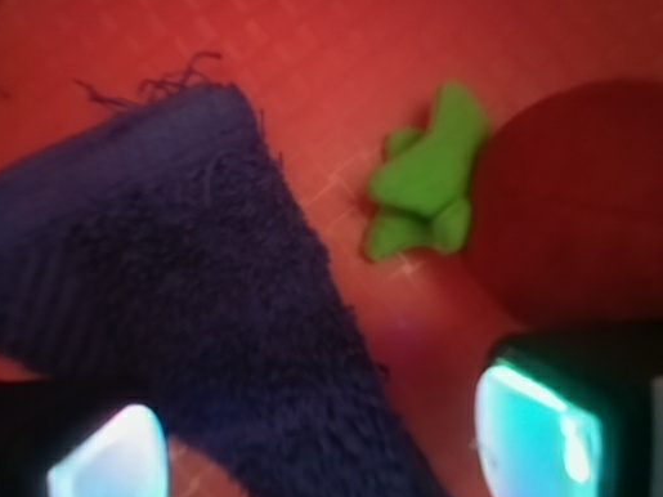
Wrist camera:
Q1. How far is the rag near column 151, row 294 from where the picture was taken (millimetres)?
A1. 80

